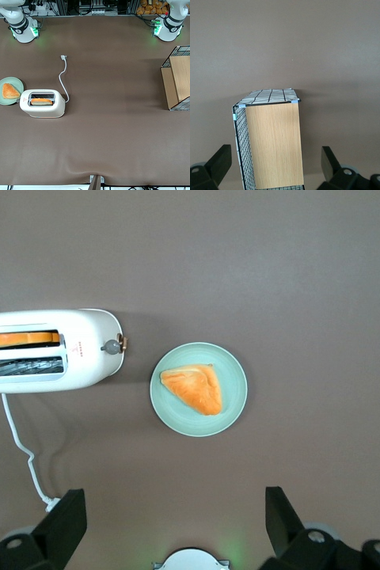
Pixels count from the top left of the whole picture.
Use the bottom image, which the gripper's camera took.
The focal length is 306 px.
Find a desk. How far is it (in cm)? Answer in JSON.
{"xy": [321, 270], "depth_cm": 60.2}
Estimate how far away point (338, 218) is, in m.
0.58
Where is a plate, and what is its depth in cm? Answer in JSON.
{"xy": [227, 407], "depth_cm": 64.9}
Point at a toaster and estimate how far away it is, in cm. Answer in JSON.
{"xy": [38, 351], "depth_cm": 47.7}
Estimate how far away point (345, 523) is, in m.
0.71
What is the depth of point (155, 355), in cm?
63.6
